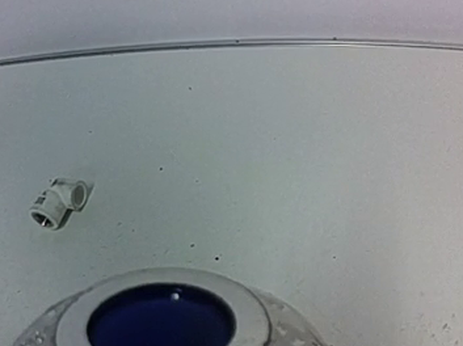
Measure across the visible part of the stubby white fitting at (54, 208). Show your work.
Actual span ~ 6.8 cm
Opposite edges: (40, 224), (80, 181)
Span in the image = sqrt((80 - 40)**2 + (224 - 181)**2) = 59 px
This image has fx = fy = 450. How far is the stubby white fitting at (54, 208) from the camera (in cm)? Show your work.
Depth = focal length * actual span / span in the image = 450 * 6.8 / 59 = 51.9 cm
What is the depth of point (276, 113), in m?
0.536
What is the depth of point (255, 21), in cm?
66.3
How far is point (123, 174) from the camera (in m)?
0.533
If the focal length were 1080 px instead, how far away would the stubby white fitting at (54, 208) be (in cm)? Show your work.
Depth = focal length * actual span / span in the image = 1080 * 6.8 / 59 = 124.5 cm
